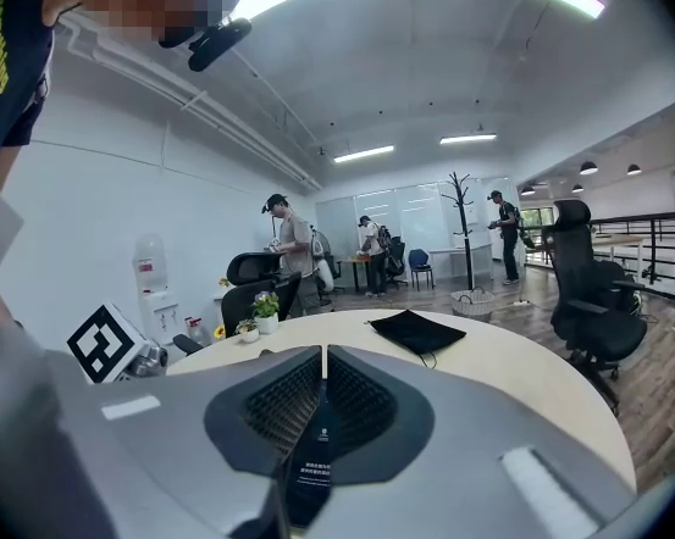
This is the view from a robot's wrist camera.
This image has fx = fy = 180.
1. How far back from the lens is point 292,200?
Somewhere near 392.9 centimetres.
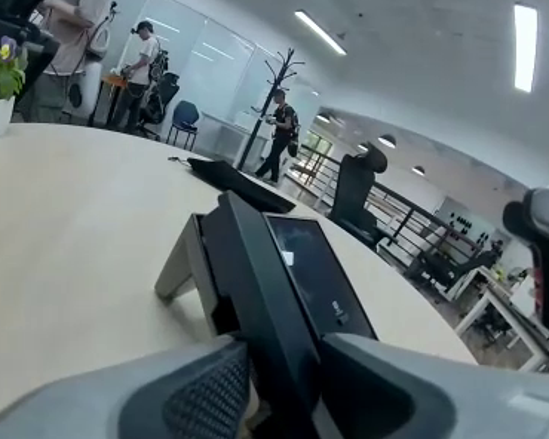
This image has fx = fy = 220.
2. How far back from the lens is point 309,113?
Somewhere near 519.6 centimetres.
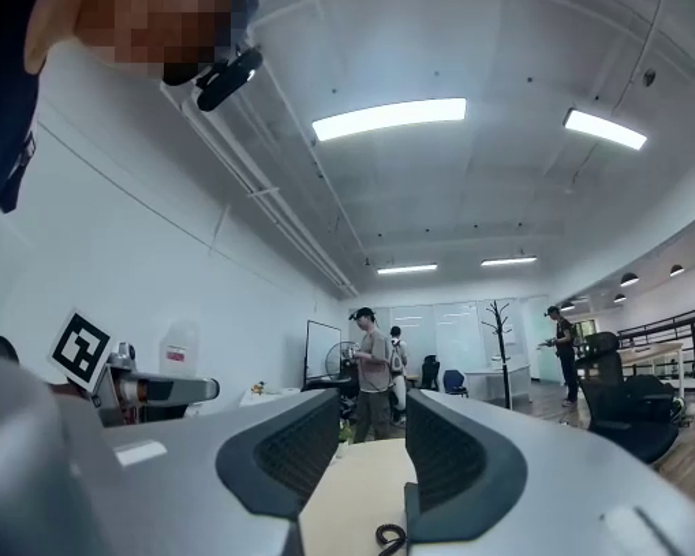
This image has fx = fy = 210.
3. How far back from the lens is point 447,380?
Somewhere near 341.2 centimetres.
